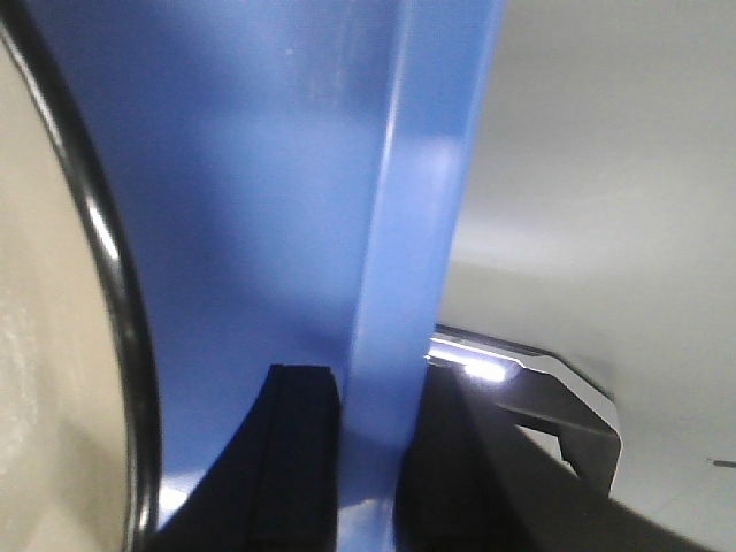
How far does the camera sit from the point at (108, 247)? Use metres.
0.107
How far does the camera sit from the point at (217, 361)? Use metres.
0.142
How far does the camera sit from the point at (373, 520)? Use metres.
0.101
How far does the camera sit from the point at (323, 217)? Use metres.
0.130
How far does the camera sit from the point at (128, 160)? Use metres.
0.133
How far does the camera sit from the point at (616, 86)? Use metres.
0.910
